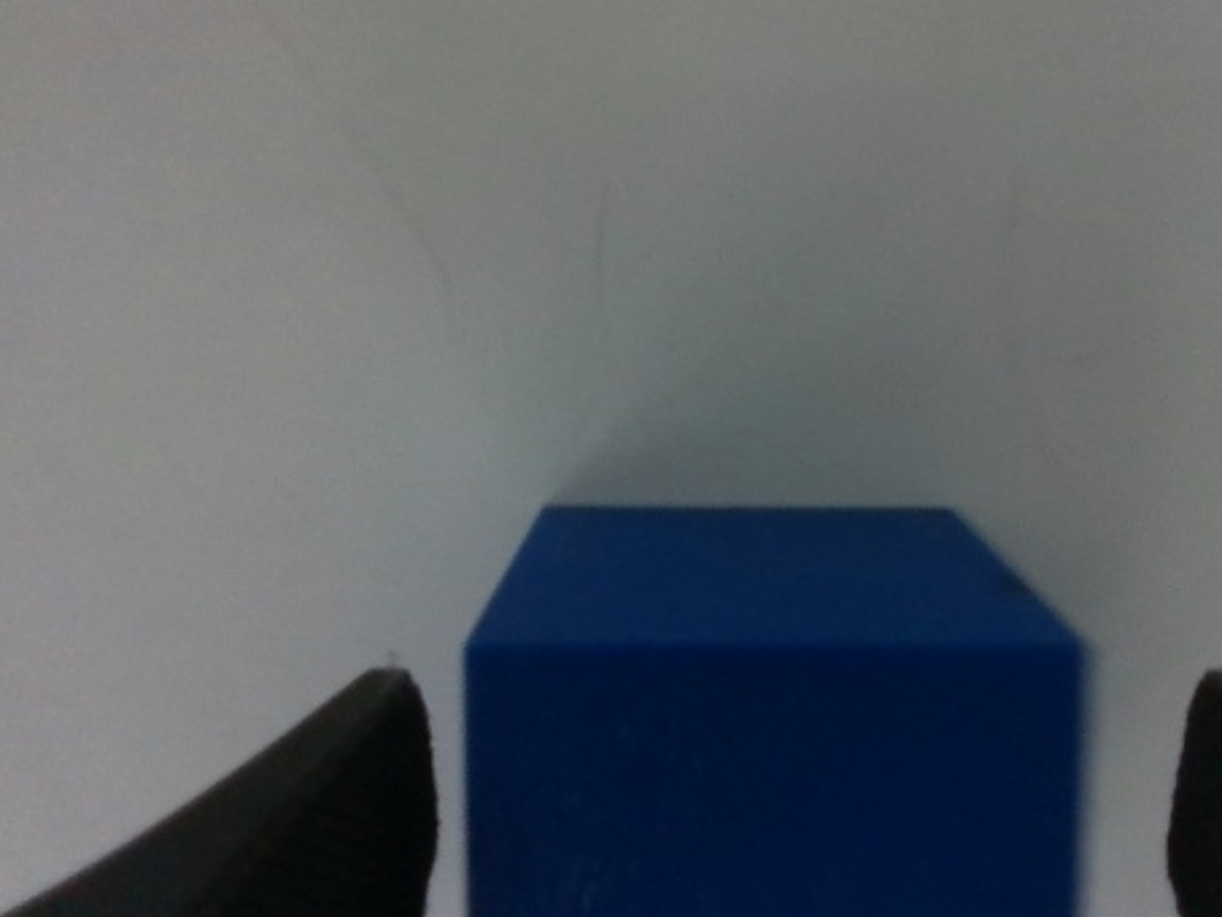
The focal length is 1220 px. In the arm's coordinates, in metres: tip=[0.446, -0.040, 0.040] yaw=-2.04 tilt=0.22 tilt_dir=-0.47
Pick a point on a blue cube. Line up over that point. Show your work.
Blue cube: at (778, 729)
Where the gripper would land: (805, 767)
Error right in the image ≈ -0.003 m
Error up in the image ≈ 0.012 m
Image right, in the arm's axes = (cos(yaw), sin(yaw)) = (cos(-2.04), sin(-2.04)) = (-0.452, -0.892)
Image up, in the arm's axes = (-sin(yaw), cos(yaw)) = (0.892, -0.452)
Move = error right * image right + error up * image up = -0.003 * (-0.452, -0.892) + 0.012 * (0.892, -0.452) = (0.012, -0.003) m
Target = tip + move = (0.446, -0.040) + (0.012, -0.003) = (0.458, -0.043) m
Length of the move = sqrt(0.012^2 + (-0.003)^2) = 0.012 m
Already lined up (within 0.02 m)? 0.012 < 0.02, so yes
